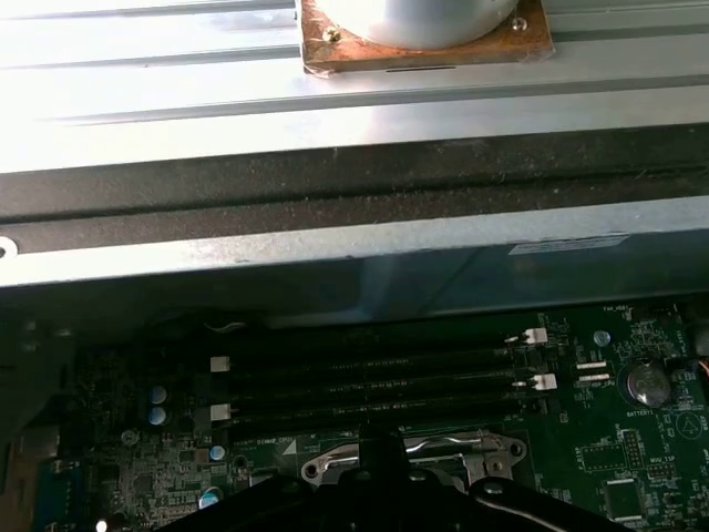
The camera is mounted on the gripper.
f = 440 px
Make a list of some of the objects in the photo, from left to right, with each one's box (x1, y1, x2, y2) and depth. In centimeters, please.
green motherboard: [34, 303, 709, 532]; 20.4 cm
brown square plate: [299, 0, 554, 75]; 26.9 cm

